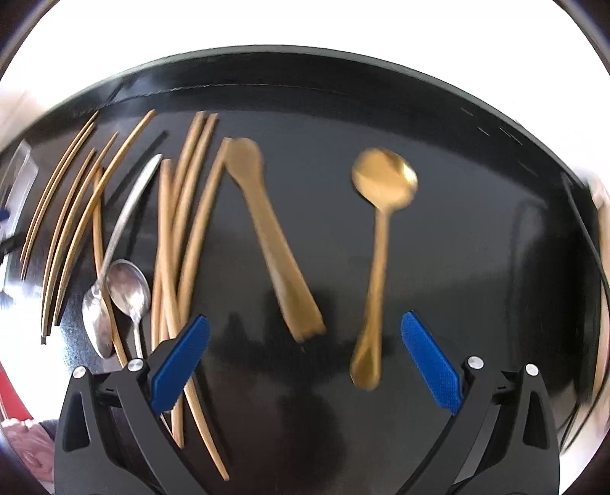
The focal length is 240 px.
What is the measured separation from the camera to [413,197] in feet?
0.511

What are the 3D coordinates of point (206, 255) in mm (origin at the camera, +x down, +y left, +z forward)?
(4, 66, 147)

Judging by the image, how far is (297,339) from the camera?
134 mm

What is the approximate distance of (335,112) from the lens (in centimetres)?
17.3

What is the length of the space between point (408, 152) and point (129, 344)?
10.45 inches

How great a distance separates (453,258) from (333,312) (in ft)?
0.316

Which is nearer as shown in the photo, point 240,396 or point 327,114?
point 240,396

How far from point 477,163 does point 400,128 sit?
3.27 inches

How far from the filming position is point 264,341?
134 millimetres

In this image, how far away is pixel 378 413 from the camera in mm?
120

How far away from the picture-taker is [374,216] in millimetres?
153

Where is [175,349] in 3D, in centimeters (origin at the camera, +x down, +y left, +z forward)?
(4.0, 5.2, 7.7)

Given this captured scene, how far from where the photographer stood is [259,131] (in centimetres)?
17.0

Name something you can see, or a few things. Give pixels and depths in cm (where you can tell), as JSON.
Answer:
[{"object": "black cable", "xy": [587, 236]}, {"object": "gold spoon", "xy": [375, 263], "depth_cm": 14.5}, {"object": "flat gold spatula", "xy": [274, 244]}]

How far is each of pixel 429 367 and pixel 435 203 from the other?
124 mm

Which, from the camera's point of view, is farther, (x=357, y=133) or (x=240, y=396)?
(x=357, y=133)

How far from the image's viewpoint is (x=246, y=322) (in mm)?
137
